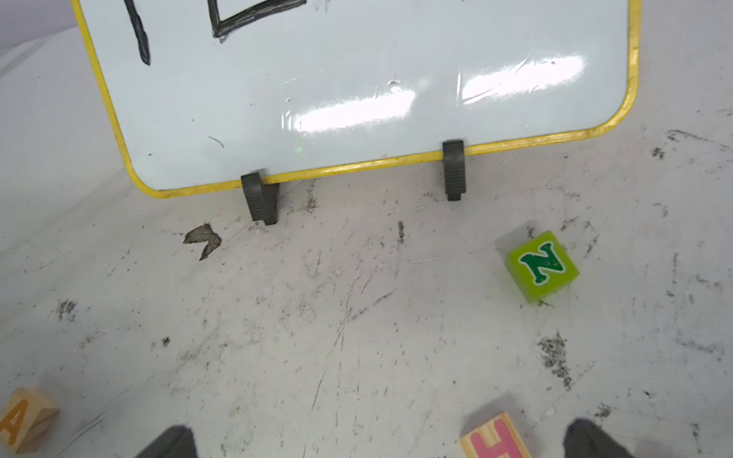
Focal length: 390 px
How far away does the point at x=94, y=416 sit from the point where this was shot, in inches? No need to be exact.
11 in or so.
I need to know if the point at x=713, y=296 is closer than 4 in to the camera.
No
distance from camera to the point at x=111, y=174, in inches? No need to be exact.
Depth: 14 in.
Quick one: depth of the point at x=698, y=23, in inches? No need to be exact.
Approximately 11 in.
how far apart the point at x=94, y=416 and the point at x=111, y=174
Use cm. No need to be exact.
About 19 cm apart.
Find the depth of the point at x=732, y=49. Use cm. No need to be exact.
Roughly 26 cm from the viewpoint.
